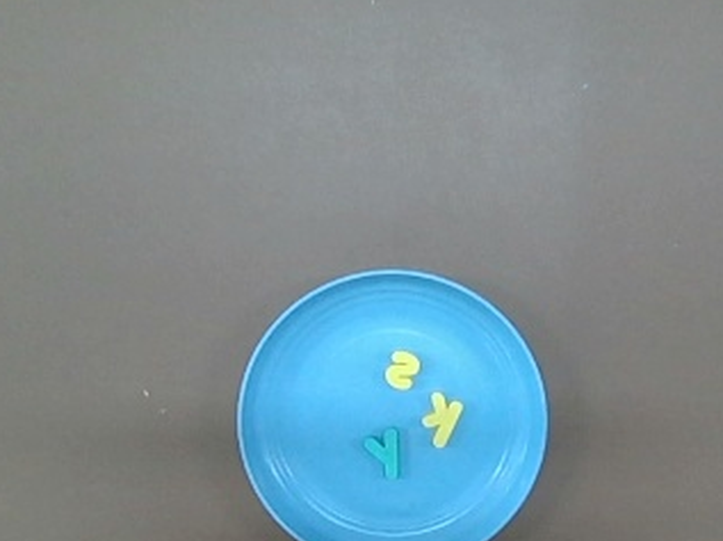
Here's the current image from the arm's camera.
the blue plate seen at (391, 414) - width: 7.7 in.
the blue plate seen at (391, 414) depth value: 23.0 in.
